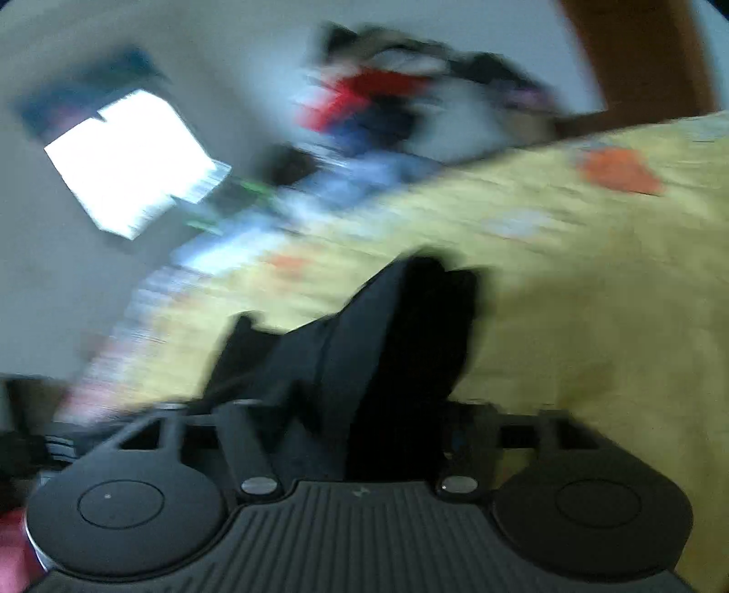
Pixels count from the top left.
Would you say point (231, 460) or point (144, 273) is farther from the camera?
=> point (144, 273)
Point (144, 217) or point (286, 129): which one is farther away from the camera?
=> point (286, 129)
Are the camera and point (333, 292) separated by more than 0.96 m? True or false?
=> false
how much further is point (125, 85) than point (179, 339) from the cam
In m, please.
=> 1.09 m
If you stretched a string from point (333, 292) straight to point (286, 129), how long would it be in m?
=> 2.58 m
